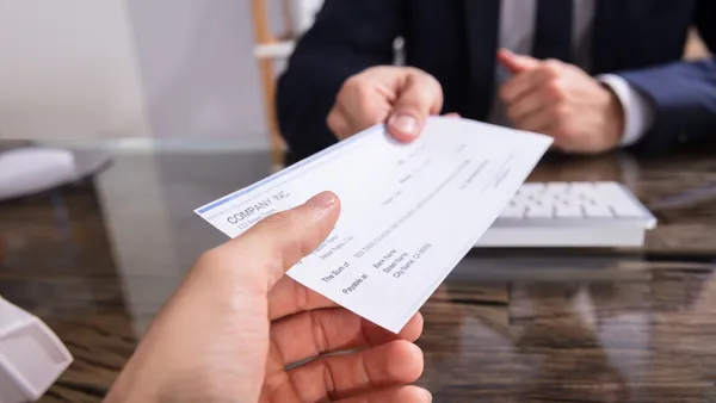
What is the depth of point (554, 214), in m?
0.463
